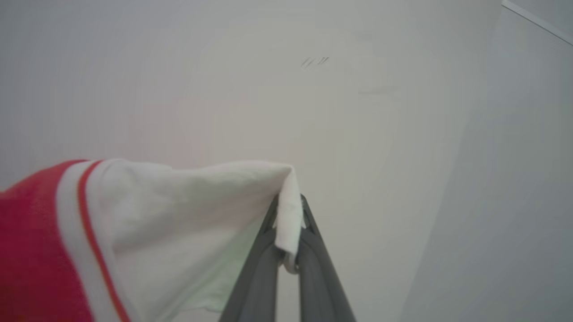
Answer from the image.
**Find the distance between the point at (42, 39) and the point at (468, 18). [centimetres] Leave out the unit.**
60.0

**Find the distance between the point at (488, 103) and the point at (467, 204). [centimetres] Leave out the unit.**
17.2

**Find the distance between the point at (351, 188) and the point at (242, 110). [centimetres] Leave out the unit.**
16.8

